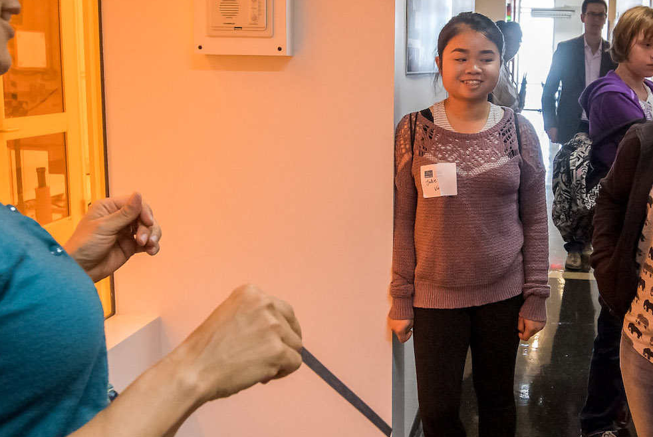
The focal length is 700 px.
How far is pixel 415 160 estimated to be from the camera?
212 centimetres

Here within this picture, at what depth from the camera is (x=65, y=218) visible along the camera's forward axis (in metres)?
2.95

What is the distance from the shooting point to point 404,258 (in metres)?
2.18

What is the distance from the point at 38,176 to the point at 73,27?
2.08 ft

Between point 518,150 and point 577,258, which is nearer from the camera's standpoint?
point 518,150

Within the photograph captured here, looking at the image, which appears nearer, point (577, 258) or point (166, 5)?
point (166, 5)

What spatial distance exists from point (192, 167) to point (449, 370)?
1052 mm

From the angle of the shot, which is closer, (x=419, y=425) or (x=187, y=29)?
(x=187, y=29)

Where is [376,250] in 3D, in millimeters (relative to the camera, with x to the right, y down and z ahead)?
(168, 101, 2260)

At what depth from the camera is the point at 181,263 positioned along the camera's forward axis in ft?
8.06

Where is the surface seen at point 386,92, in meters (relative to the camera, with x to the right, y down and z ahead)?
(0.19, -0.39, 2.16)

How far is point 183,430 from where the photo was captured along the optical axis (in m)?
2.52

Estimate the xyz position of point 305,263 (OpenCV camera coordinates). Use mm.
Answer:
(-55, 143, 2341)

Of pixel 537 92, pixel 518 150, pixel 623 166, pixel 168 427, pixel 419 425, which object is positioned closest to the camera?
pixel 168 427

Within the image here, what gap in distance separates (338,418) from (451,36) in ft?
4.25

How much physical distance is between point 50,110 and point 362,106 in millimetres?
1282

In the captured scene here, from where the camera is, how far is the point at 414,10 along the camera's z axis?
2.44 meters

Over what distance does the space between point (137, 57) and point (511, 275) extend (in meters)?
1.38

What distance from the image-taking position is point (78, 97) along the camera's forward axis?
261 cm

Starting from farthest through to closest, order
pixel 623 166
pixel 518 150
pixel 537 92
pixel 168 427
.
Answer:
pixel 537 92
pixel 518 150
pixel 623 166
pixel 168 427

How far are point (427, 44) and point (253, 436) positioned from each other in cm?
159

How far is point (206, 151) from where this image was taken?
236cm

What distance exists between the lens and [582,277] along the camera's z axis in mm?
4866
